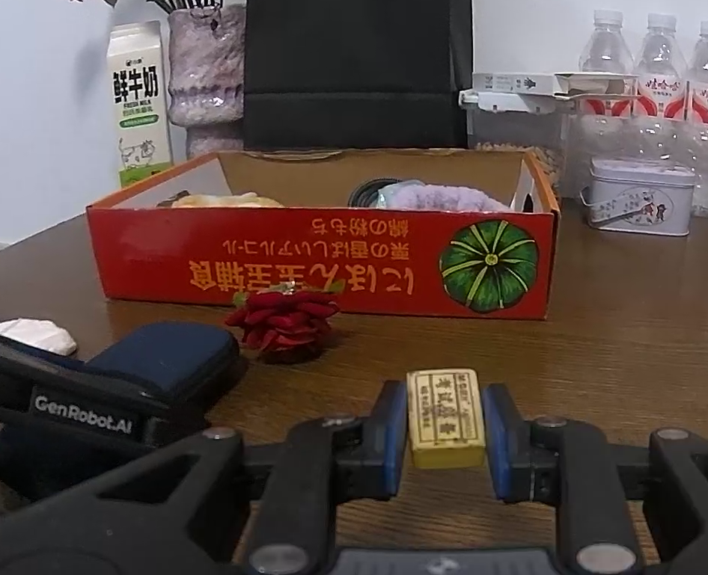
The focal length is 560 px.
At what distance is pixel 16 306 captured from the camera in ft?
1.324

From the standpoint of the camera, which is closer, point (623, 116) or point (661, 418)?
point (661, 418)

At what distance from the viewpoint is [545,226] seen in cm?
30.6

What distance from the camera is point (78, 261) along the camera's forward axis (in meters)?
0.494

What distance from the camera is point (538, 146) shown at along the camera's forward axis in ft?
1.728

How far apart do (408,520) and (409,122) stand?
449 mm

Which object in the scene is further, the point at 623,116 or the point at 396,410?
the point at 623,116

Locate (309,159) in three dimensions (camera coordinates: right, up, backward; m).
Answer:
(-0.047, 0.129, -0.556)

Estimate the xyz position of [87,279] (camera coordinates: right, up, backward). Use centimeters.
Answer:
(-23.5, 0.5, -44.8)

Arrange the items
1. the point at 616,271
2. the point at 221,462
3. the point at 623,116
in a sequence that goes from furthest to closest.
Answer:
the point at 623,116
the point at 616,271
the point at 221,462

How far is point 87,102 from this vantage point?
871 millimetres

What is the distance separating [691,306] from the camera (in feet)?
1.088

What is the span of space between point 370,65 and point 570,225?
26.7 centimetres

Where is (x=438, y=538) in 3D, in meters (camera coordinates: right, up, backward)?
(0.028, -0.091, -0.185)

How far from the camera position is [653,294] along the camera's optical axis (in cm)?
35.9

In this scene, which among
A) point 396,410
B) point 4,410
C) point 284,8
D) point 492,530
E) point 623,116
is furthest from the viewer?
point 284,8

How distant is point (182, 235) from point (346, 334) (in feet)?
0.425

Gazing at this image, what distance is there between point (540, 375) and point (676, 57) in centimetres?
45.0

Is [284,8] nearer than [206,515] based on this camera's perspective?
No

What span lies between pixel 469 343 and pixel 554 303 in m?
0.082

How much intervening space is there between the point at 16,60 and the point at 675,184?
3.812 feet

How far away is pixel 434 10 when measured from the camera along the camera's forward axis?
50.3 centimetres

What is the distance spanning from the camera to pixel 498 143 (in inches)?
21.43
